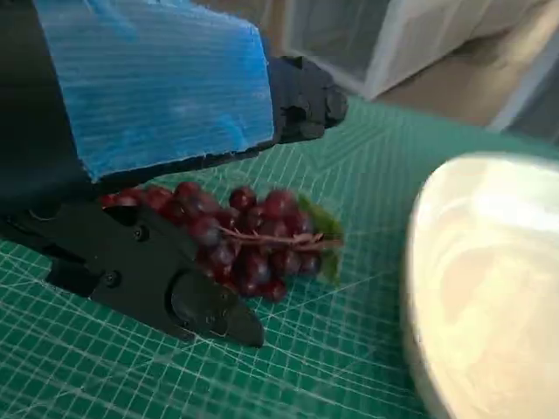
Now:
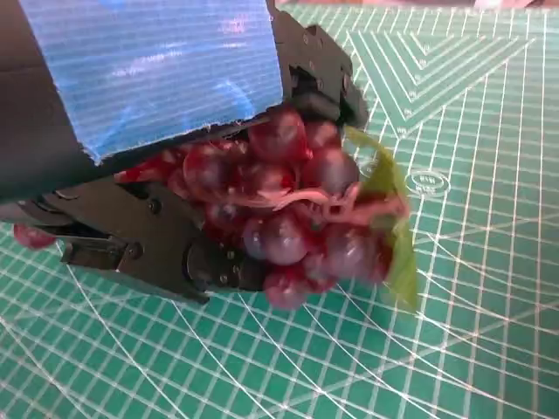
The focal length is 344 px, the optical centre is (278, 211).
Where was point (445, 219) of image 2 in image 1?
hidden
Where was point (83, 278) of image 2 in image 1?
hidden
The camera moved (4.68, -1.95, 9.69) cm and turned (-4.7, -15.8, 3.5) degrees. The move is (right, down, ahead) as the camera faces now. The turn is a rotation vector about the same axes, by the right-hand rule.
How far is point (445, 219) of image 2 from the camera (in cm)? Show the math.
Same point in image 1: hidden, so can't triangulate
Depth ≈ 15.2 cm
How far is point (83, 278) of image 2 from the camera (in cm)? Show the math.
Same point in image 1: hidden, so can't triangulate
Depth ≈ 16.3 cm
